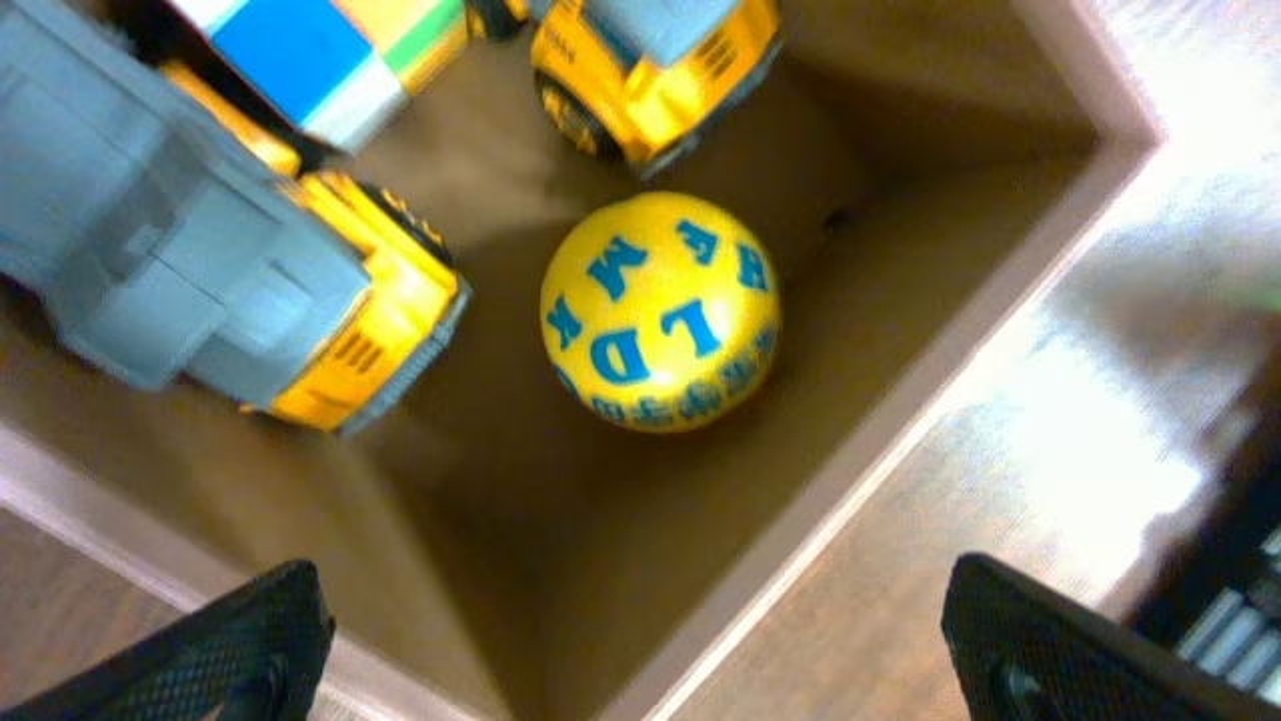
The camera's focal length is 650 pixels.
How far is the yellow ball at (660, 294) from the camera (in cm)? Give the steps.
True span ~ 6.1 cm
Endpoints: (660, 193), (660, 431)
Span in the image = 431 - 193 = 238 px
Distance = focal length * true span / span in the image = 650 * 6.1 / 238 = 16.7 cm
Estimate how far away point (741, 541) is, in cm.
14.2
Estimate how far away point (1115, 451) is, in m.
0.274
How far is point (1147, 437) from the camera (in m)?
0.276
